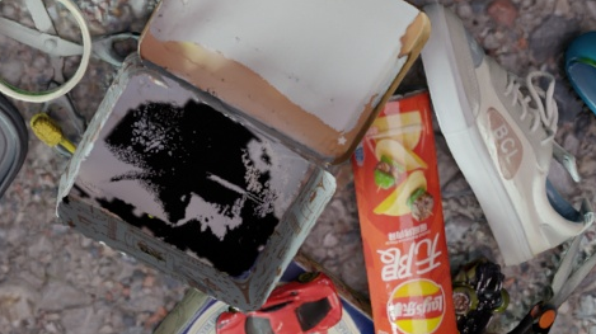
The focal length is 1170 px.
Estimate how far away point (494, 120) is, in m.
0.89
